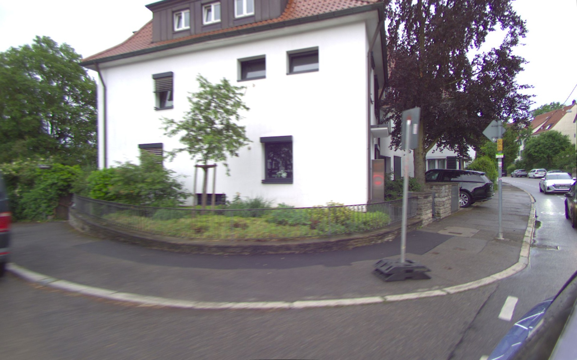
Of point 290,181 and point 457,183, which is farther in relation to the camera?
point 457,183

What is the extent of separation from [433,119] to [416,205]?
6078 mm

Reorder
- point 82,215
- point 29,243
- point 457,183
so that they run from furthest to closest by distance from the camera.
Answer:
1. point 457,183
2. point 82,215
3. point 29,243

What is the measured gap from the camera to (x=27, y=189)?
15868 millimetres

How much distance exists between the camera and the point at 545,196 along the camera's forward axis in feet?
66.8

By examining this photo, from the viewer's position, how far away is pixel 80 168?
17.7 m

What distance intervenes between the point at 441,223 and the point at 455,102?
6.32 metres

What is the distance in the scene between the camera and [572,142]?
5803cm

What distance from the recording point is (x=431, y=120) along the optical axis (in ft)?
45.3

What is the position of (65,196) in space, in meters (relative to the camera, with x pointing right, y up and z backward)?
(-11.56, -0.99, -15.75)

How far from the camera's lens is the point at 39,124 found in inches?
777

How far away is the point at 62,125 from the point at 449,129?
2244 centimetres

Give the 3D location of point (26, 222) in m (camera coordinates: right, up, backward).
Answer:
(-12.73, -2.16, -14.71)

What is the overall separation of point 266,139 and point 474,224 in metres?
7.38

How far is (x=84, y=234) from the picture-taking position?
905 centimetres

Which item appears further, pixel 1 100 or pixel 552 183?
pixel 552 183

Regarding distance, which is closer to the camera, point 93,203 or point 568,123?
point 93,203

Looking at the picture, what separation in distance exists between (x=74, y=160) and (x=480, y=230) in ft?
67.0

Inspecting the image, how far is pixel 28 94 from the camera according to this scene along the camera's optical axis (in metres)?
18.5

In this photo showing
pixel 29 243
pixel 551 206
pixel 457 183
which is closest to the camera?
pixel 29 243

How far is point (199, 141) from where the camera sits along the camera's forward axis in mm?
8891

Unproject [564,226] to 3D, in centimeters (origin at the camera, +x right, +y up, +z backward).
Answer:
(884, -154, -942)

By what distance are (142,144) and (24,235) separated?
4.92 metres
